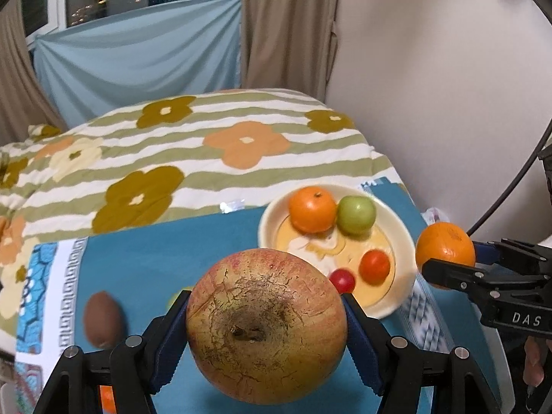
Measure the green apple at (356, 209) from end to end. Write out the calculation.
Actual size ≈ 5.0 cm
Edges: (356, 195), (356, 235)
Size in pixels = 235 - 195 = 40 px
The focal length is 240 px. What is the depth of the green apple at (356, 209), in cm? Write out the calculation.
Depth = focal length · actual size / size in pixels = 240 · 5.0 / 40 = 30.0 cm
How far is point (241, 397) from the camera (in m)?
0.09
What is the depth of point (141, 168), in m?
0.65
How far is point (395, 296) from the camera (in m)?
0.23
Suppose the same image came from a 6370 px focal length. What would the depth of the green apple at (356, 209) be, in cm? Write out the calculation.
Depth = focal length · actual size / size in pixels = 6370 · 5.0 / 40 = 796.2 cm
